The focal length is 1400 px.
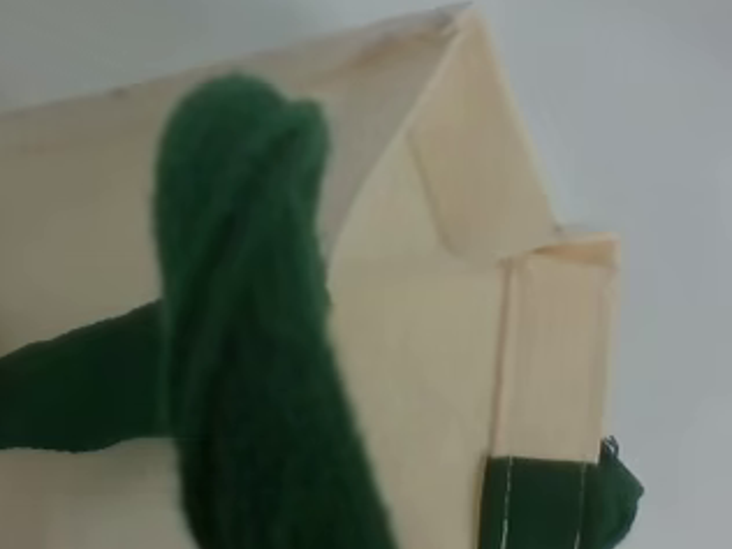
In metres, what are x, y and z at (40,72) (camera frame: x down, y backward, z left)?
(-0.069, -0.482, 0.111)

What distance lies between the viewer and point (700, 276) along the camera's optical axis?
1.712 ft

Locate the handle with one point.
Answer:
[276, 459]

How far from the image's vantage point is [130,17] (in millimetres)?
495

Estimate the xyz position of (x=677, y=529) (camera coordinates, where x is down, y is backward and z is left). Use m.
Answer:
(0.089, -0.495, -0.109)

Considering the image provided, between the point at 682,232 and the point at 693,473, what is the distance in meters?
0.089

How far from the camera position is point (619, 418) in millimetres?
501

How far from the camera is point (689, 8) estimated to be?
549mm

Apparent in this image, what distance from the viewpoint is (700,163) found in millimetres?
533

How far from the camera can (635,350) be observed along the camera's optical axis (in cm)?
50.8

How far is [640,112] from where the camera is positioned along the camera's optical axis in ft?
1.748

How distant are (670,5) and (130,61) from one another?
0.206 meters

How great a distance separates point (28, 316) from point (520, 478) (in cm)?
15.7

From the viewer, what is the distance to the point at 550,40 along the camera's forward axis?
53.1 cm
